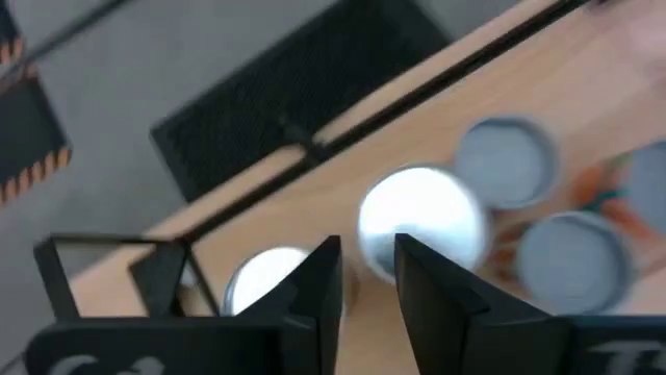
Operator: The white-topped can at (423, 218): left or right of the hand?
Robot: right
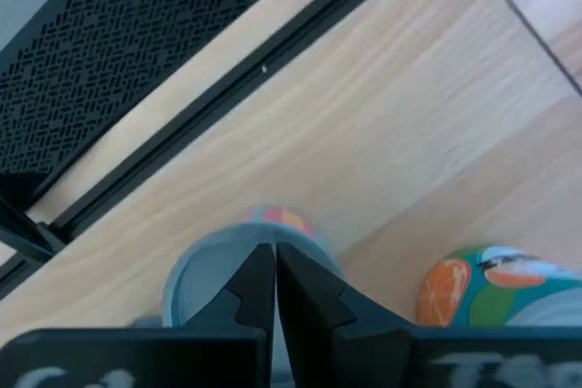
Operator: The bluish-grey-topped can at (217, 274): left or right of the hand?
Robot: left
